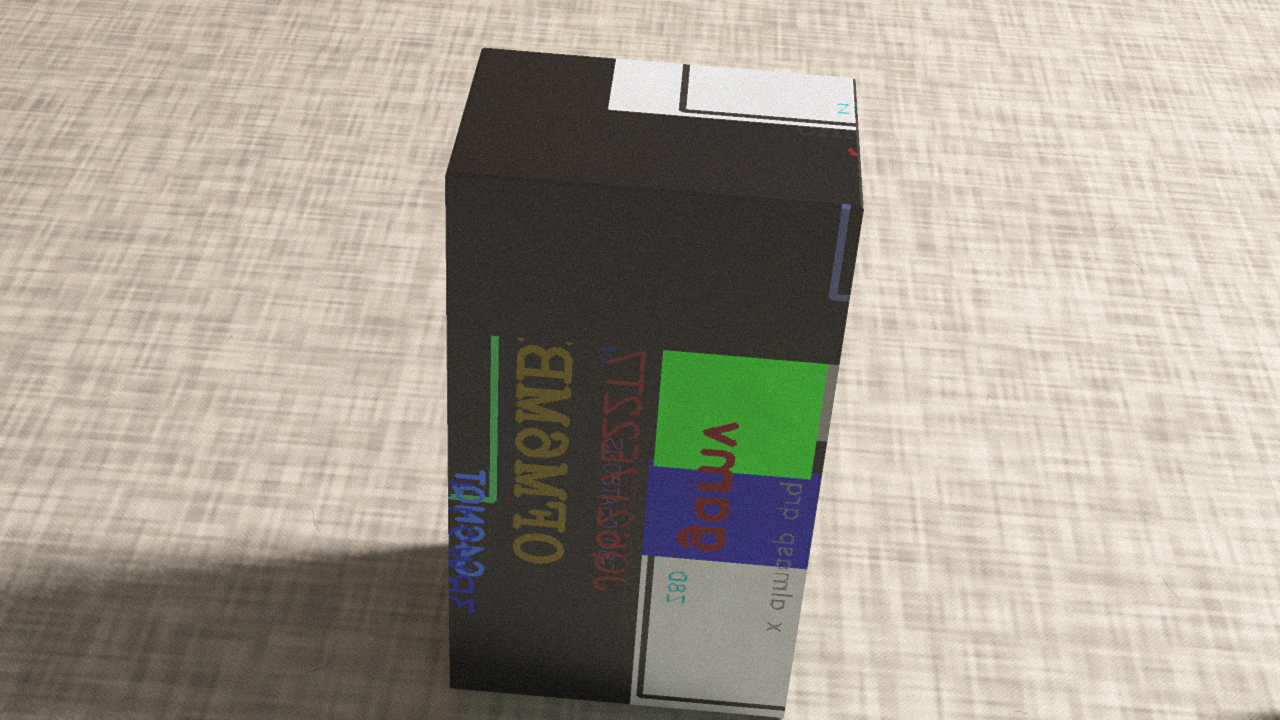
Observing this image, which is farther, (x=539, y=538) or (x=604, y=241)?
(x=539, y=538)

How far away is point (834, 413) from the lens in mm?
595

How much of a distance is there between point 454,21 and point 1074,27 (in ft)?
0.932

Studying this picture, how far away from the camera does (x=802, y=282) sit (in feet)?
1.318

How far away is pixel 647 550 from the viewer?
0.454 m

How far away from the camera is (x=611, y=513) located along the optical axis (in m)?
0.447

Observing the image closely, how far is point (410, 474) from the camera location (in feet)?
1.834

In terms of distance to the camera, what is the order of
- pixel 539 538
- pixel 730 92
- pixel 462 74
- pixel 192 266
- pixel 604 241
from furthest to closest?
pixel 462 74 → pixel 192 266 → pixel 539 538 → pixel 730 92 → pixel 604 241

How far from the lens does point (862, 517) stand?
1.822 ft

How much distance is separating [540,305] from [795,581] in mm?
104

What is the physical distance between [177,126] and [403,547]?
26.1 cm

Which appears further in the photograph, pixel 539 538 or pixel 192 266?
pixel 192 266

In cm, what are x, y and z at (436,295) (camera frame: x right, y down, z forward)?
(-7.2, -2.3, 63.5)

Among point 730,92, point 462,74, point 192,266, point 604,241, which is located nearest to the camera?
point 604,241

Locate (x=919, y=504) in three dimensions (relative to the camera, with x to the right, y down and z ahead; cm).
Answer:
(8.7, 4.5, 56.2)

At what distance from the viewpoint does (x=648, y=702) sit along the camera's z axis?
1.601ft

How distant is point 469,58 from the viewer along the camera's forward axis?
77.4 cm

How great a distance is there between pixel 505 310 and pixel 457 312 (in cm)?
1.1

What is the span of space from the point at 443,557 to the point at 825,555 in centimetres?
11.4

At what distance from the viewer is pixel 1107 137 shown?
0.752m

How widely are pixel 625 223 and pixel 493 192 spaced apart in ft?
0.097

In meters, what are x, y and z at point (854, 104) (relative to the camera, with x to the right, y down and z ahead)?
(0.050, -0.060, 0.425)
